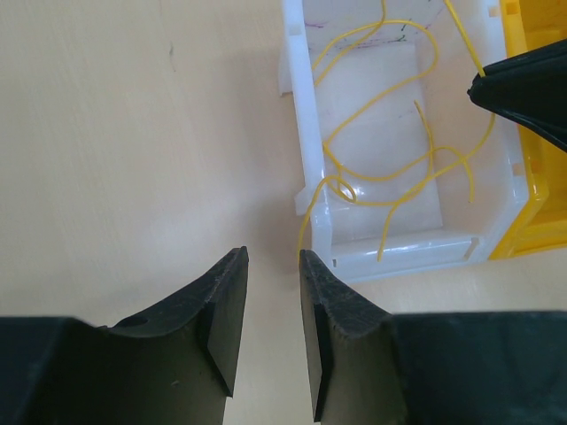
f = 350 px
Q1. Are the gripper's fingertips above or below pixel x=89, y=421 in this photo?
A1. The gripper's fingertips appear above pixel x=89, y=421 in the photo.

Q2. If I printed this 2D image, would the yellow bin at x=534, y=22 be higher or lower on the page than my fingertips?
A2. In the 2D image, the yellow bin at x=534, y=22 appears higher than the fingertips.

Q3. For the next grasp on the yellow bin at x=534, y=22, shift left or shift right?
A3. Should be right.

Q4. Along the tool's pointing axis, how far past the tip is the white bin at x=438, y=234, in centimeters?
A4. About 5.9 cm, forward only.

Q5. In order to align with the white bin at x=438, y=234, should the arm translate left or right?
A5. From what I can see, right.

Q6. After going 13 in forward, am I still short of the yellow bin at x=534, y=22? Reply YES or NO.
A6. NO

